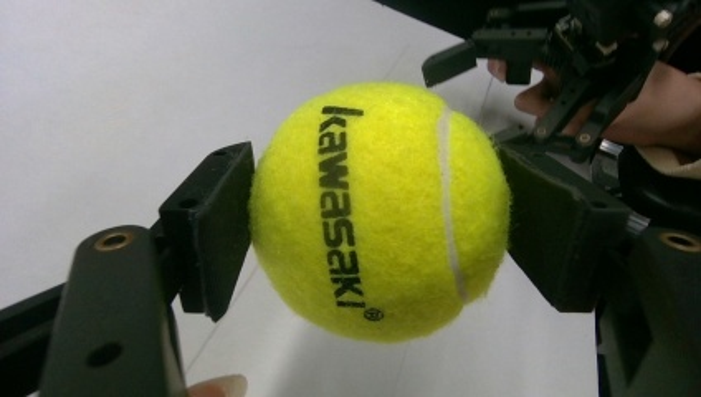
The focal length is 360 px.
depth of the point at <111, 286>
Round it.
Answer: Looks like 2 in.
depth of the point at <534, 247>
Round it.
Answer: Looks like 3 in.
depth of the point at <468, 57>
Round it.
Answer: Looks like 10 in.
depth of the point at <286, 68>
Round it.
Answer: Looks like 12 in.
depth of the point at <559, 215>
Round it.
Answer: Looks like 3 in.
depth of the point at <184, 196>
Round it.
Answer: Looks like 3 in.
